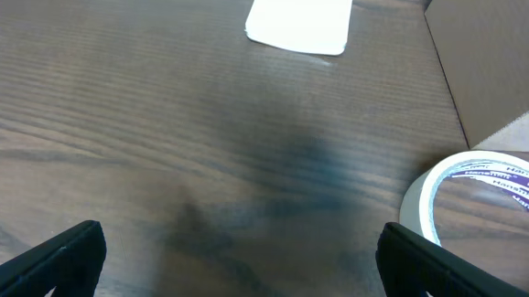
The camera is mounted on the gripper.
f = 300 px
Prompt: Judged from the camera's view, is the sentence 'the white tape roll is not on the gripper's left' false or true?
Response: true

Prompt: Which side of the box at (477, 14) do I nudge, right or left, so it ends up farther from the middle of the image?
Response: left

